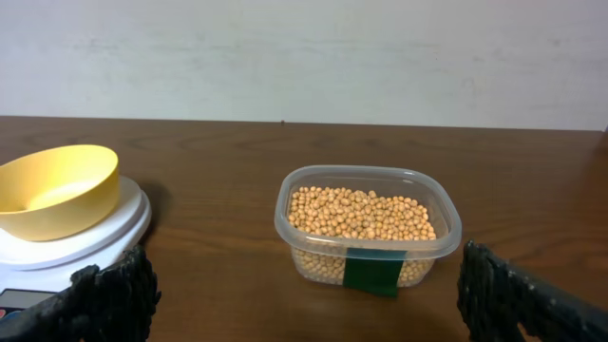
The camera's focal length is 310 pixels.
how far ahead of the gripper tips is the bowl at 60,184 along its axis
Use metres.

0.225 m.

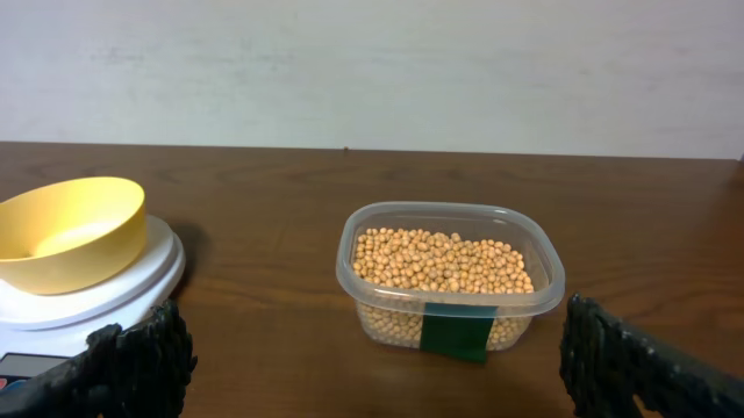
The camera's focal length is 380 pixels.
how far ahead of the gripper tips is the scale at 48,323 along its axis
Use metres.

0.141 m.

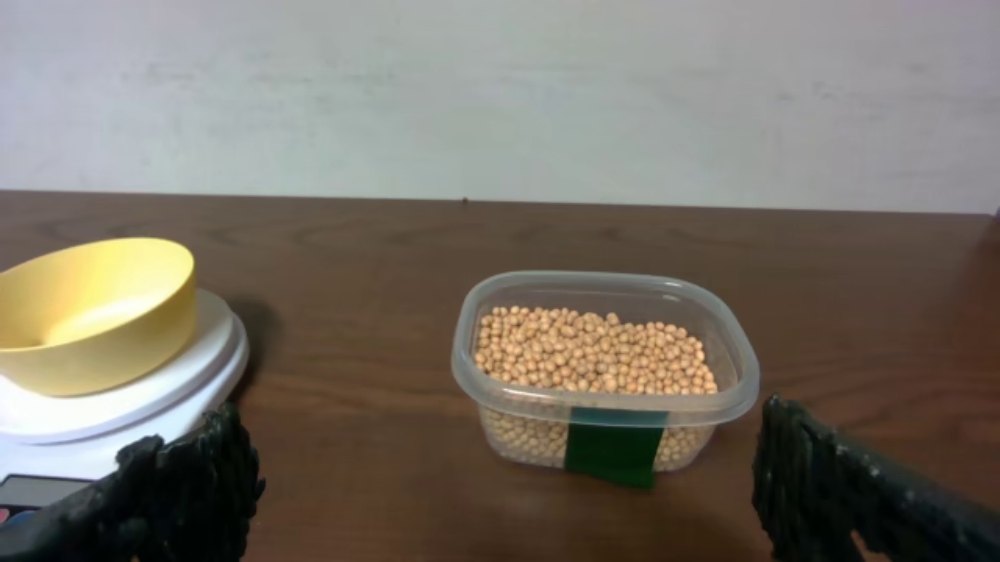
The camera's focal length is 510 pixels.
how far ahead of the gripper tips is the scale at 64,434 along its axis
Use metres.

0.140 m.

